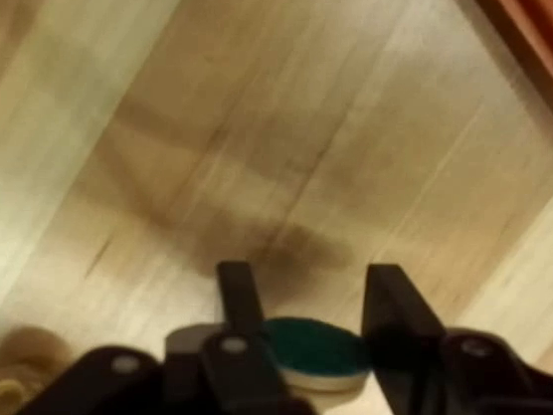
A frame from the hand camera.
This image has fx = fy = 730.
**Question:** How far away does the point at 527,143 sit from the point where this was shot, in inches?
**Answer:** Somewhere near 7.4 inches.

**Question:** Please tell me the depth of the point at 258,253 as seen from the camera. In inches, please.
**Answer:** Its depth is about 7.3 inches.

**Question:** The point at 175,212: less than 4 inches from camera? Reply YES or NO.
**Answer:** NO

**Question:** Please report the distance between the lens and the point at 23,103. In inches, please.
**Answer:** 6.5 inches.

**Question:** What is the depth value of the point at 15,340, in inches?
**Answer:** The camera is 7.1 inches from the point at 15,340.

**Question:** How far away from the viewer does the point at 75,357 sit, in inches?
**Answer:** It's roughly 7.2 inches from the lens.

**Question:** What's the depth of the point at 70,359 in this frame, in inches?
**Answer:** It's about 7.2 inches away.

